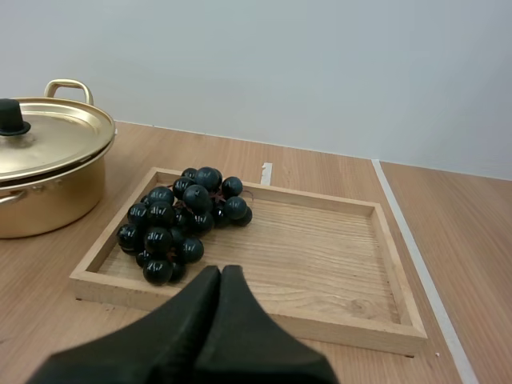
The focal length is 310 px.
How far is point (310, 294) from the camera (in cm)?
25.6
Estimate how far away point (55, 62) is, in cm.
44.4
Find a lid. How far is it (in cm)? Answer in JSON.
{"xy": [58, 132], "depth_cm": 29.3}
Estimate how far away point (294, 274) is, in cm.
27.1
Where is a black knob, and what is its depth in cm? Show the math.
Pixel: (13, 126)
Endpoints: (15, 100), (15, 134)
Size in pixels = 134 − 100 = 34 px
True size ≈ 3.0 cm
Distance from the camera = focal length × true size ÷ size in pixels = 310 × 3.0 ÷ 34 = 27.4 cm
